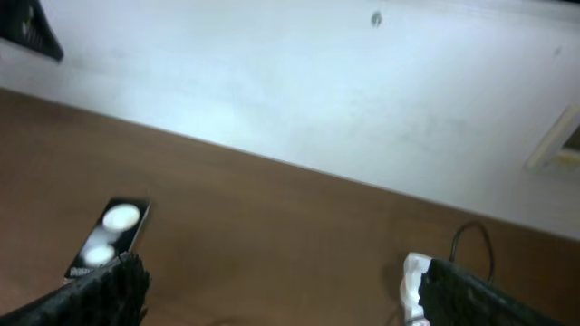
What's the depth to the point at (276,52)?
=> 22.2 inches
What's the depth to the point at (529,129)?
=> 20.3 inches
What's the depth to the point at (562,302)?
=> 19.1 inches
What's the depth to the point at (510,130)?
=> 20.7 inches
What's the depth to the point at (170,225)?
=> 19.9 inches
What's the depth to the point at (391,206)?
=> 24.4 inches
